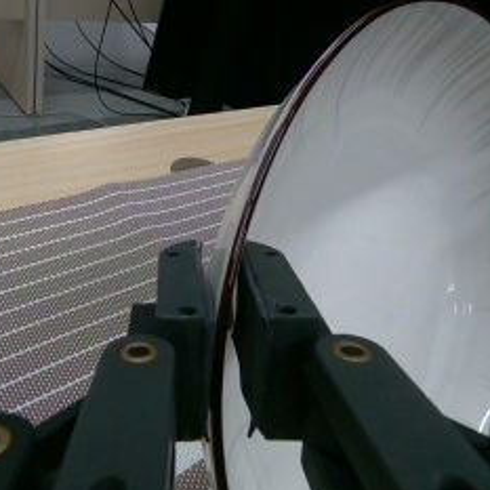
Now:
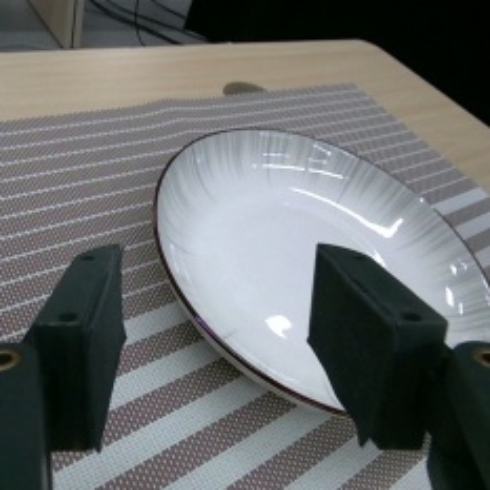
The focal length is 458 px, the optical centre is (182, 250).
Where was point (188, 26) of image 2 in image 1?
[147, 84]
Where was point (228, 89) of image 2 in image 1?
[175, 165]
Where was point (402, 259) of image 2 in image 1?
hidden
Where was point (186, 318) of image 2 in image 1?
hidden
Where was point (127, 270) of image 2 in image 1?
[71, 383]
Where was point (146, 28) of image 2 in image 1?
[106, 88]
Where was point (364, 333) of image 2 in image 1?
on the gripper
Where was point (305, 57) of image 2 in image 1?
[253, 124]
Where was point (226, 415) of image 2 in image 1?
out of view
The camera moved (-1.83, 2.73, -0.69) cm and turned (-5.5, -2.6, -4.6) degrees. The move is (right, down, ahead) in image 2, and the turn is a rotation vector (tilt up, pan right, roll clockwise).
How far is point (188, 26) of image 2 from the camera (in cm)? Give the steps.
Same point in image 1: (147, 84)
Lens distortion: small
Corrected for the turn = (147, 84) rotated by (5.5, 2.6, 4.6) degrees = (183, 31)
Parallax in x = 183 − 188 = -5 px, too small to triangulate
Estimated depth ≈ 155.2 cm
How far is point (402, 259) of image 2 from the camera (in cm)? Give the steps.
Same point in image 1: hidden, so can't triangulate
Estimated depth ≈ 26.9 cm
